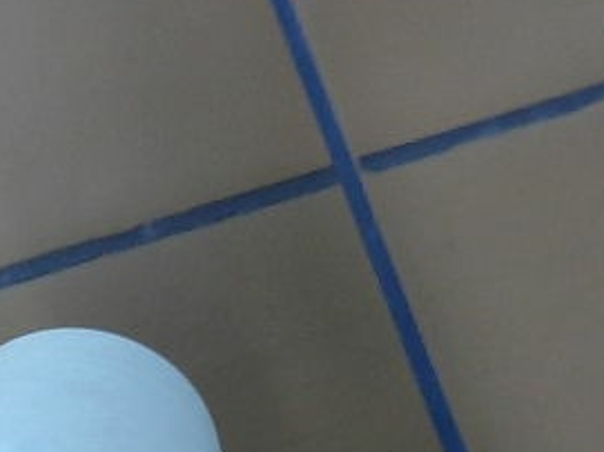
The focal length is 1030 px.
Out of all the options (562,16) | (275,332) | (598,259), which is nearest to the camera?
(275,332)

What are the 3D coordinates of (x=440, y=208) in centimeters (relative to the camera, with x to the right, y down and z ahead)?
(6.4, -0.8, 50.1)

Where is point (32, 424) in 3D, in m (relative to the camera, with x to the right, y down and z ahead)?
(-0.039, 0.028, 0.144)

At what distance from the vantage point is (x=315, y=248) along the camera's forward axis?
0.484 meters

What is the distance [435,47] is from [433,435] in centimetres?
19.2

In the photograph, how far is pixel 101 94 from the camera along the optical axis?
491 millimetres

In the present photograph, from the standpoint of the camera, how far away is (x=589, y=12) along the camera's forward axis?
0.549 meters

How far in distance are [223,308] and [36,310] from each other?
85 mm

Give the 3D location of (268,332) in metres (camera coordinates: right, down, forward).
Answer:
(-0.015, 0.048, 0.467)

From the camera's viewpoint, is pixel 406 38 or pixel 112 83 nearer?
pixel 112 83

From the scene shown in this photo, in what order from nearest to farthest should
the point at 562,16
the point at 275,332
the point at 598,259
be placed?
the point at 275,332 → the point at 598,259 → the point at 562,16

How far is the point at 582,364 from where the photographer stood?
48.7cm

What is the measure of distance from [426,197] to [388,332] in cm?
7.0

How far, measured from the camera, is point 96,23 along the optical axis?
0.503 meters

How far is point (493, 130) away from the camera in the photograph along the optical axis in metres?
0.519

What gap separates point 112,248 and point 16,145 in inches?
2.66

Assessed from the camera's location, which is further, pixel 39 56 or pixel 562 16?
pixel 562 16

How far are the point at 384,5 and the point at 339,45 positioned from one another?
1.28 inches

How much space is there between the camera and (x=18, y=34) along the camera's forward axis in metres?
0.494

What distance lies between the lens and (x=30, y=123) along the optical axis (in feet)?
1.577

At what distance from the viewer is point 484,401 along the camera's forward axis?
1.553 ft

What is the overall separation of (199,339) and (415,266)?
107 mm
